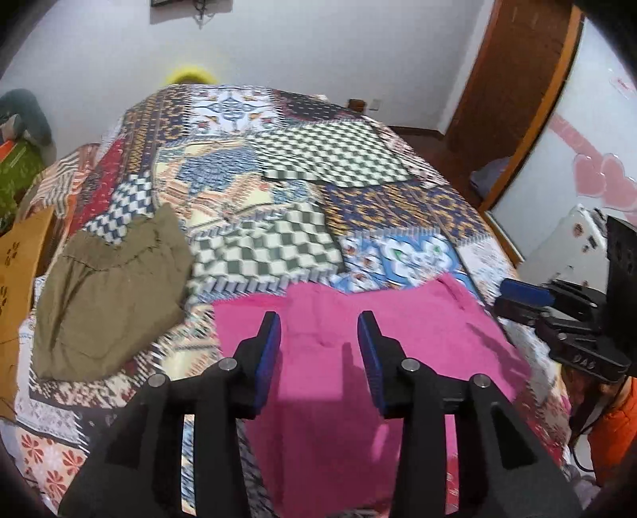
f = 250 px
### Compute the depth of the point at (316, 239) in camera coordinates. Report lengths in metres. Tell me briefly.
About 0.268m.

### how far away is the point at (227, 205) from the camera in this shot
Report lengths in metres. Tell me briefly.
0.285m from the camera.

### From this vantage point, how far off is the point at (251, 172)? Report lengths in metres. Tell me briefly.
It's roughly 0.303m from the lens.

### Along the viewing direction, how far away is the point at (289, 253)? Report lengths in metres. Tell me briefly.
Roughly 0.247m from the viewpoint.

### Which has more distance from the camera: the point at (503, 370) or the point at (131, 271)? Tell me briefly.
The more distant is the point at (131, 271).

